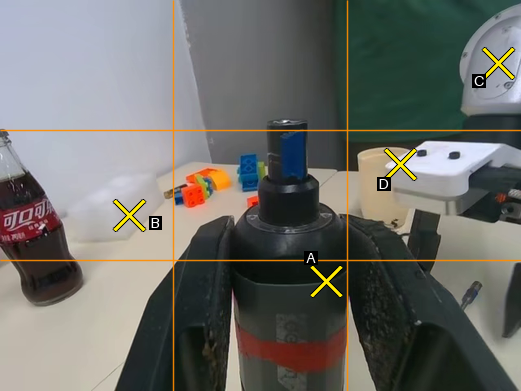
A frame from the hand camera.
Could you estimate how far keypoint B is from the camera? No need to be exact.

49 centimeters

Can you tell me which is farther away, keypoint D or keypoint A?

keypoint D

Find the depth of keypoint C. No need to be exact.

22 centimeters

